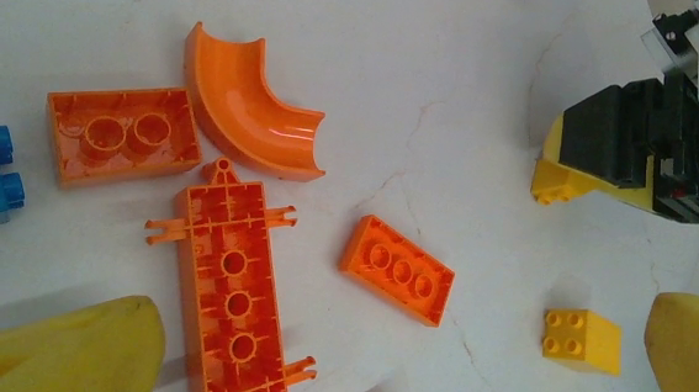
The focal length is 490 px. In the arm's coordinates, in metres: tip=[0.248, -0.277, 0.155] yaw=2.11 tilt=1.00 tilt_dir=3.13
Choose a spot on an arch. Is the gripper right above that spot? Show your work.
Arch: pixel (253, 104)
Going straight down, the gripper lands at: (205, 319)
Gap right in the image ~ 0.012 m
Gap up in the image ~ 0.093 m
Image right, in the arm's axes = (cos(yaw), sin(yaw)) = (cos(2.11), sin(2.11)) = (-0.513, 0.858)
Image up, in the arm's axes = (-sin(yaw), cos(yaw)) = (-0.858, -0.513)
Move = gap right * image right + gap up * image up = 0.012 * (-0.513, 0.858) + 0.093 * (-0.858, -0.513) = (-0.086, -0.037) m
New position = tip + move = (0.248, -0.277) + (-0.086, -0.037) = (0.162, -0.314) m
Distance to move = sqrt((-0.086)**2 + (-0.037)**2) = 0.094 m
Lined up (within 0.02 m)? 0.094 >= 0.02, so no
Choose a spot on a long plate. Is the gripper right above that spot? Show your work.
Long plate: pixel (236, 307)
Going straight down, the gripper lands at: (205, 319)
Gap right in the image ~ 0.011 m
Gap up in the image ~ 0.005 m
Image right, in the arm's axes = (cos(yaw), sin(yaw)) = (cos(2.11), sin(2.11)) = (-0.513, 0.858)
Image up, in the arm's axes = (-sin(yaw), cos(yaw)) = (-0.858, -0.513)
Move = gap right * image right + gap up * image up = 0.011 * (-0.513, 0.858) + 0.005 * (-0.858, -0.513) = (-0.010, 0.007) m
New position = tip + move = (0.248, -0.277) + (-0.010, 0.007) = (0.238, -0.270) m
Distance to move = sqrt((-0.010)**2 + 0.007**2) = 0.012 m
Lined up (within 0.02 m)? 0.012 < 0.02, so yes
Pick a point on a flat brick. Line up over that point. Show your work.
Flat brick: pixel (397, 270)
Going straight down, the gripper lands at: (205, 319)
Gap right in the image ~ 0.101 m
Gap up in the image ~ 0.025 m
Image right, in the arm's axes = (cos(yaw), sin(yaw)) = (cos(2.11), sin(2.11)) = (-0.513, 0.858)
Image up, in the arm's axes = (-sin(yaw), cos(yaw)) = (-0.858, -0.513)
Move = gap right * image right + gap up * image up = 0.101 * (-0.513, 0.858) + 0.025 * (-0.858, -0.513) = (-0.073, 0.074) m
New position = tip + move = (0.248, -0.277) + (-0.073, 0.074) = (0.175, -0.203) m
Distance to move = sqrt((-0.073)**2 + 0.074**2) = 0.104 m
Already lined up (within 0.02 m)? 0.104 >= 0.02, so no
